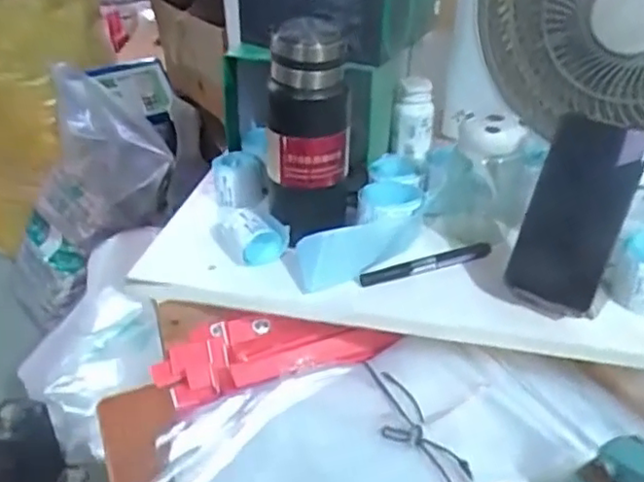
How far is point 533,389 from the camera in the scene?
616 millimetres

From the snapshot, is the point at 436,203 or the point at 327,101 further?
the point at 436,203

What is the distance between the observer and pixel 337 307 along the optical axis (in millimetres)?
600

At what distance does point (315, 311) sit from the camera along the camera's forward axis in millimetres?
604

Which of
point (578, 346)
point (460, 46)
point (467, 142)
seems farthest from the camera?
point (460, 46)

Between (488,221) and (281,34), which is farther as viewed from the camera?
(488,221)

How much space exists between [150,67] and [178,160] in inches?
11.61

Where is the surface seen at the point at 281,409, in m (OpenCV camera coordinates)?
(-0.037, 0.156, 0.606)

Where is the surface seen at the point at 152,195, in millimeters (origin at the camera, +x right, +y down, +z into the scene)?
(-386, -103, 1487)

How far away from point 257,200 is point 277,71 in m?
0.19

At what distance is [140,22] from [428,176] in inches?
69.26

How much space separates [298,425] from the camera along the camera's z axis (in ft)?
1.93

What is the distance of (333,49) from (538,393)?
0.37 meters

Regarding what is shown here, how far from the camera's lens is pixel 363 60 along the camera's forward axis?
0.63 m

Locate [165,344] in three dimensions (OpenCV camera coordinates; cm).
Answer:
(-16.0, 10.6, 67.2)

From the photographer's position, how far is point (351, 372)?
62.5cm

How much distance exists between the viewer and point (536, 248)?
590mm

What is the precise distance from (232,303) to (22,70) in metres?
1.08

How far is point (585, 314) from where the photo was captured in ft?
1.91

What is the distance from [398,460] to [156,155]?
1.00 meters

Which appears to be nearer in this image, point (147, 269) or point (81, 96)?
point (147, 269)

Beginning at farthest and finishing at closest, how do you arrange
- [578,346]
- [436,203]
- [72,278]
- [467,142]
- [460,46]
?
[72,278] → [460,46] → [436,203] → [467,142] → [578,346]

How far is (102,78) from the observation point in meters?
1.45
